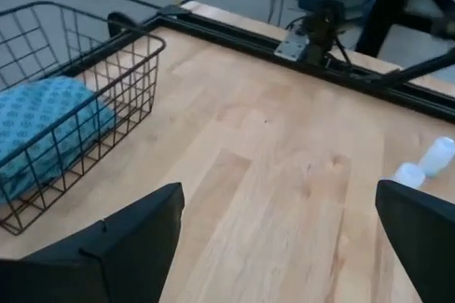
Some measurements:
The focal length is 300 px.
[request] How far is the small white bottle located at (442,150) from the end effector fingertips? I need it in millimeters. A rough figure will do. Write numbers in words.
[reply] Four hundred thirty millimetres.
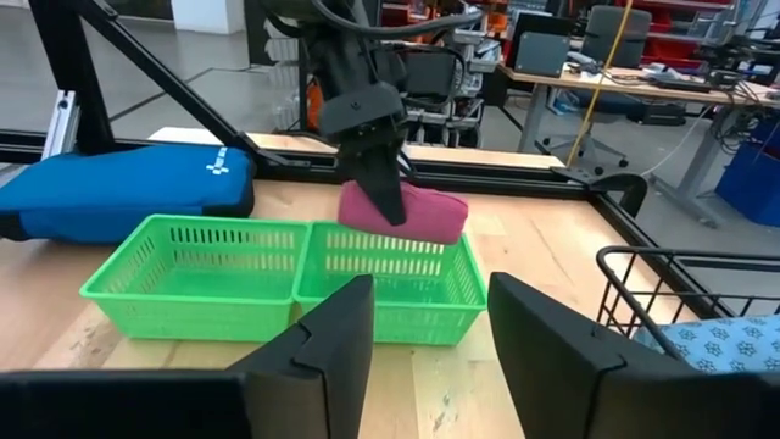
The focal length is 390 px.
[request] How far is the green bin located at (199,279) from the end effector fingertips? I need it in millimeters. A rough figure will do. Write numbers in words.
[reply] Three hundred thirty-four millimetres.
